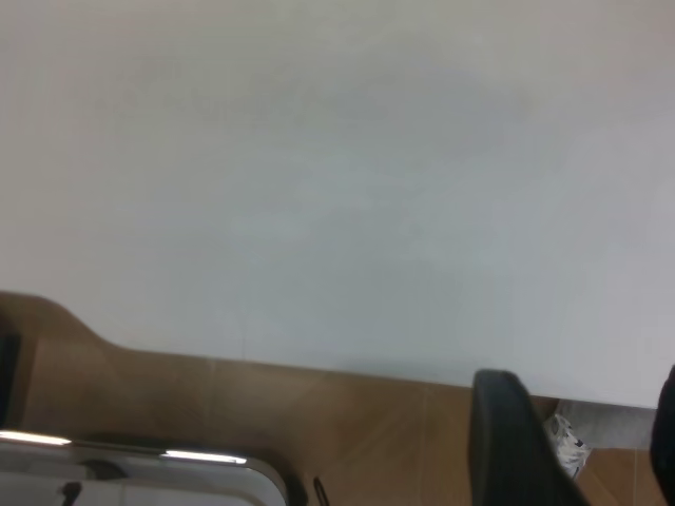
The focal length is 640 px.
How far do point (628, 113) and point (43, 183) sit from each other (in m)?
0.361

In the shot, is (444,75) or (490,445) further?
(444,75)

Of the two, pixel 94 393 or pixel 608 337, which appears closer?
pixel 608 337

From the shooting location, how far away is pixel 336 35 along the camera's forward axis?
1.331 ft

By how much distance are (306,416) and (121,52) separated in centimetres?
75.8

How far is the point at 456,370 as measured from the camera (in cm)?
37.9

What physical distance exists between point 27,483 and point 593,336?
0.603m

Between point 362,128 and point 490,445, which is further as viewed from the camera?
point 362,128

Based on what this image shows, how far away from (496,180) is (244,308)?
173 mm

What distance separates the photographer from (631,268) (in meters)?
0.393

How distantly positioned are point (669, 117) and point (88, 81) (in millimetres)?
362

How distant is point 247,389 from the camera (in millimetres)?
1042

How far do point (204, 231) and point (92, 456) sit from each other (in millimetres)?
536

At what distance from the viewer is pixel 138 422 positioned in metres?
1.028

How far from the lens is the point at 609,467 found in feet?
3.715

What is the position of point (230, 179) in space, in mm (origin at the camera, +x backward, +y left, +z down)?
(-389, 61, -48)

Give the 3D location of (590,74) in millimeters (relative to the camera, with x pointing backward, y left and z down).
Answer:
(-410, -164, -117)

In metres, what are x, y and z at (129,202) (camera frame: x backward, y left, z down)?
(-0.384, 0.121, -0.033)

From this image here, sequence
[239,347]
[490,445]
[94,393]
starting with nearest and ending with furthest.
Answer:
1. [490,445]
2. [239,347]
3. [94,393]

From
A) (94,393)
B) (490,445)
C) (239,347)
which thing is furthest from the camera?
(94,393)

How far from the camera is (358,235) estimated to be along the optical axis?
0.388 m

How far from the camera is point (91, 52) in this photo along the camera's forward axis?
15.61 inches

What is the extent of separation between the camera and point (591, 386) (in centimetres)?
38.2
